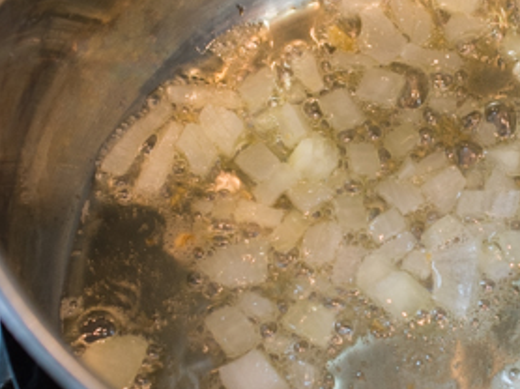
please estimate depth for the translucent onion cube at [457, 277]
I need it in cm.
About 36.9 cm.
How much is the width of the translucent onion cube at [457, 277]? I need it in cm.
About 1.0 cm.
